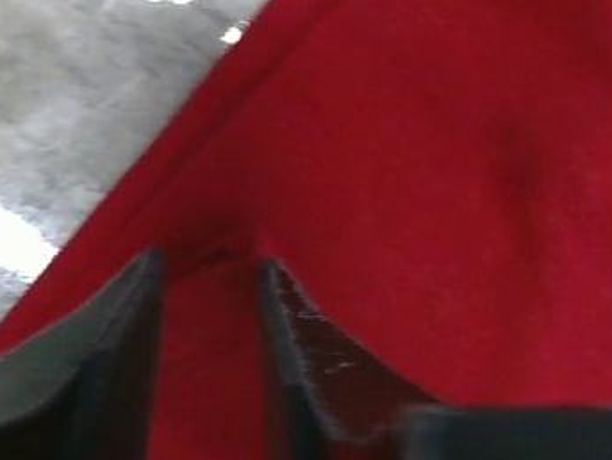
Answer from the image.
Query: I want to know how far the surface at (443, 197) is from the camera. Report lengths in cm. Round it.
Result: 18 centimeters
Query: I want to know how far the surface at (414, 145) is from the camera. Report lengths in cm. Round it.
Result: 17 centimeters
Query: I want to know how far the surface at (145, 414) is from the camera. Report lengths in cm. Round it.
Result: 12 centimeters
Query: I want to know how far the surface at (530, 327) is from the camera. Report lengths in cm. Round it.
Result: 19 centimeters
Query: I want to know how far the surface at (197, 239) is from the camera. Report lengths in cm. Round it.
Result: 17 centimeters
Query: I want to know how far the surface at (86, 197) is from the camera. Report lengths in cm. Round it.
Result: 16 centimeters
